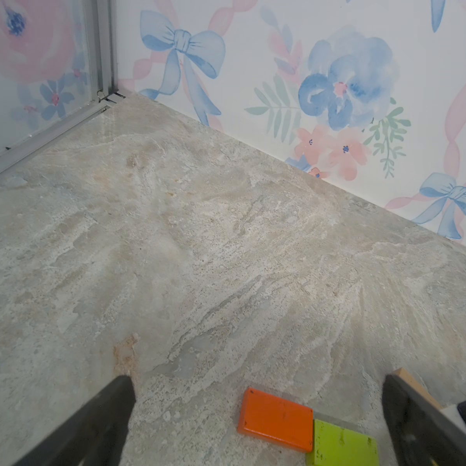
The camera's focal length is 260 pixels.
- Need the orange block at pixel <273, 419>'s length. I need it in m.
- 0.063 m
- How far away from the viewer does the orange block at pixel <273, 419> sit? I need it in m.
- 0.210 m
